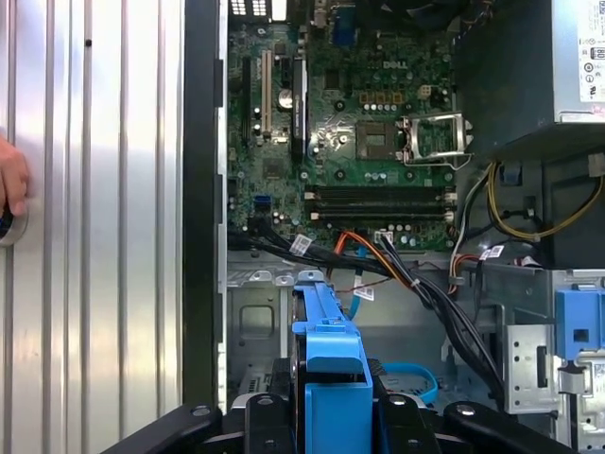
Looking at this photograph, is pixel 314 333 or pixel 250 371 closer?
pixel 314 333

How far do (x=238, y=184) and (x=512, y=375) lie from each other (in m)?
0.292

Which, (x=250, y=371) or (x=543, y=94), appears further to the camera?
(x=250, y=371)

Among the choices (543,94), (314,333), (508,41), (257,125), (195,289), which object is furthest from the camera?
(257,125)

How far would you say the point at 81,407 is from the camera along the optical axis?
0.395m

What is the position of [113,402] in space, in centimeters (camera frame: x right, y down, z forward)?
(-20.0, 18.2, 39.7)

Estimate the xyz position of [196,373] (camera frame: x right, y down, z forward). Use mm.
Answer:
(-65, 87, 232)

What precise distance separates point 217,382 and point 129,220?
0.785 feet

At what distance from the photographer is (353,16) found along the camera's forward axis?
370 millimetres

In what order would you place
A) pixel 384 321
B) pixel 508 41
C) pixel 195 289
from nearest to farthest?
pixel 195 289 → pixel 508 41 → pixel 384 321

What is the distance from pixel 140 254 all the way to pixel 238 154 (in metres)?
0.152

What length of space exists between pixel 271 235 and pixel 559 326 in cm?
22.7

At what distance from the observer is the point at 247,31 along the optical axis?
0.399m

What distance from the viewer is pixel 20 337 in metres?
0.393

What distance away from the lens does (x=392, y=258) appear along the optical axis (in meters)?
0.351

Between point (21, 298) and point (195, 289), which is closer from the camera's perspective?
point (195, 289)

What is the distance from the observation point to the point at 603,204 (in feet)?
1.103

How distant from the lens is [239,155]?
1.292 ft

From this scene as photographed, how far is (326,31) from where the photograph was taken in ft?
1.303

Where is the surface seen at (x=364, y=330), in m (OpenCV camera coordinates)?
(0.070, 0.108, 0.414)

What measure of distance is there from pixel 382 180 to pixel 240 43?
0.691 ft

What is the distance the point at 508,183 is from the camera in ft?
1.373

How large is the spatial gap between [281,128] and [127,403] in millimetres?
337
